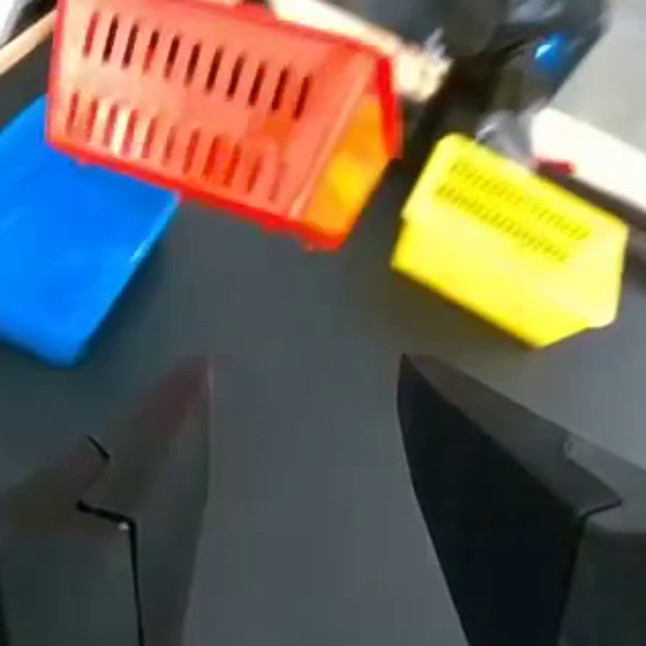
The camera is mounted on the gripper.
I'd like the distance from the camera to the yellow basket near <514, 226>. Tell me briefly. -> About 51.5 centimetres from the camera.
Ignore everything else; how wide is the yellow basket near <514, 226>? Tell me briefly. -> Approximately 15.4 centimetres.
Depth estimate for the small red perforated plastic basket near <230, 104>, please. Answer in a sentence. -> I'd estimate 18.5 centimetres.
